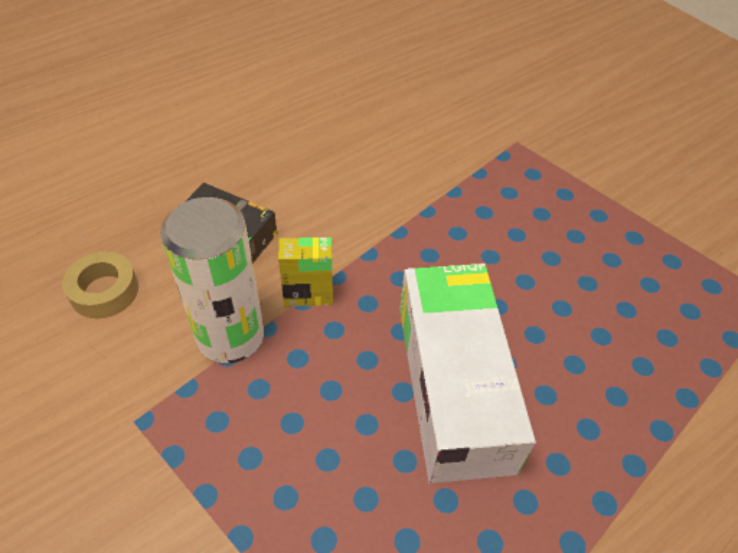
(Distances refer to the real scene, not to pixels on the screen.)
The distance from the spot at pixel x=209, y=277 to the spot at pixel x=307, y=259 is 10 centimetres.
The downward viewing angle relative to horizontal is 52 degrees.
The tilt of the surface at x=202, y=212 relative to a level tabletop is 0 degrees.
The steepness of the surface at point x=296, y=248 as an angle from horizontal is 0 degrees.
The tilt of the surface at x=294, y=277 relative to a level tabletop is 90 degrees.
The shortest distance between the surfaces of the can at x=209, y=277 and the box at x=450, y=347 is 11 centimetres.
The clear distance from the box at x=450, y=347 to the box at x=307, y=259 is 6 centimetres.
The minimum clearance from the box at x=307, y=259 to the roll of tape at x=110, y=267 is 12 centimetres.
